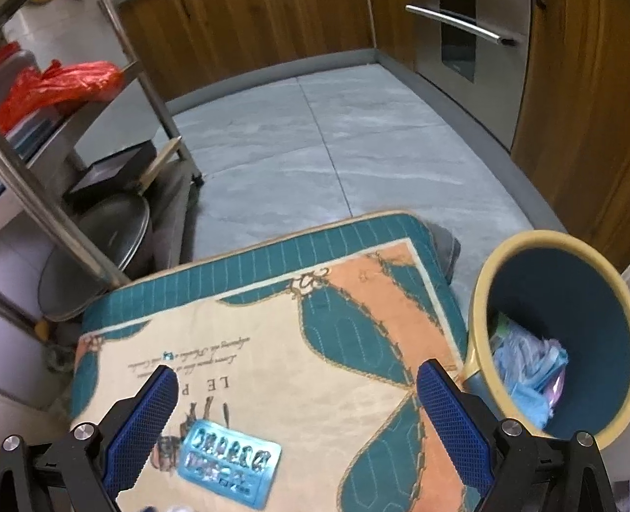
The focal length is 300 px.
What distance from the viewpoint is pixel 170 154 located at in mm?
653

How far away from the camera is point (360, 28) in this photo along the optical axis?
1.181 metres

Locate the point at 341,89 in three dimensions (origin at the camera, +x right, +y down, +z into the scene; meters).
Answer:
(0.123, -0.727, 1.174)

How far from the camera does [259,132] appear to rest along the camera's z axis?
1.038 meters

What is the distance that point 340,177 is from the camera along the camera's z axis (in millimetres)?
796

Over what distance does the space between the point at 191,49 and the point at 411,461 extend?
164.3cm

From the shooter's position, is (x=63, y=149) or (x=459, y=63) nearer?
(x=63, y=149)

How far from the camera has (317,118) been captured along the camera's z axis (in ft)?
3.377

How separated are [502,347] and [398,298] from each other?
0.638 ft

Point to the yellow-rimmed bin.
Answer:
(627, 312)

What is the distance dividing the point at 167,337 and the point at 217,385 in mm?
96

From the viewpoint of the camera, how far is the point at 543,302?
1.136ft

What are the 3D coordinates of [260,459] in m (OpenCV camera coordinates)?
(-0.048, 0.183, 0.226)

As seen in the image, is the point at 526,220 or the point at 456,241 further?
the point at 526,220

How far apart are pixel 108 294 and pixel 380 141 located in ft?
2.720

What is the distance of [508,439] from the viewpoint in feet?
0.186

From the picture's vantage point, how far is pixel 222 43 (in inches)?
44.89

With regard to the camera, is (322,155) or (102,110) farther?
(322,155)
